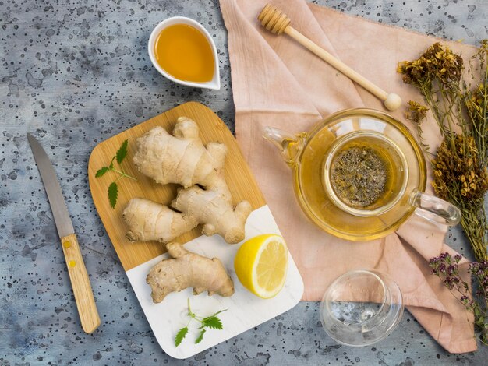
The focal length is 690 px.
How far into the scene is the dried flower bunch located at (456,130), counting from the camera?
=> 0.706 m.
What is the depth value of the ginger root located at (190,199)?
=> 0.659 m.
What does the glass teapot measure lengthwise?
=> 0.203 m.
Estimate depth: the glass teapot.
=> 0.653 m.
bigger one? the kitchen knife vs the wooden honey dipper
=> The kitchen knife.
